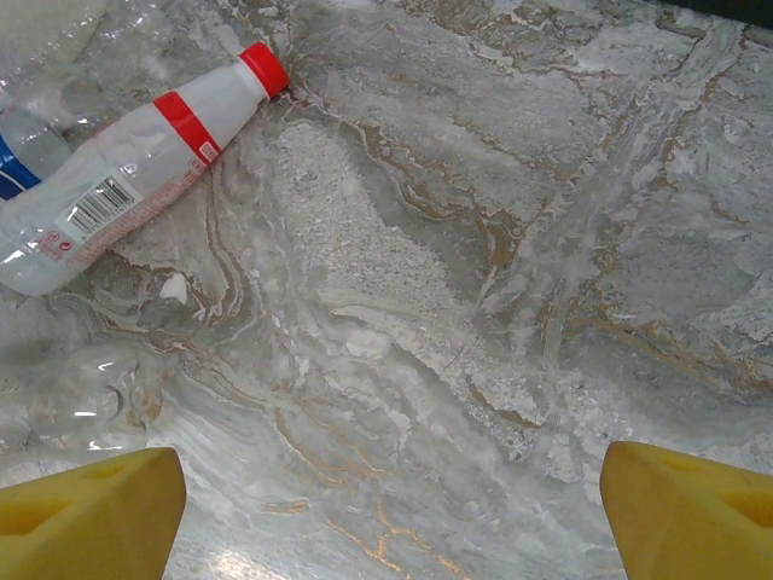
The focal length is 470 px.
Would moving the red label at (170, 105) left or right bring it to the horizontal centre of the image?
right
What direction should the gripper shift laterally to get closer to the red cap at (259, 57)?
left
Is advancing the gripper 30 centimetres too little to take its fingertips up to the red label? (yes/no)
No
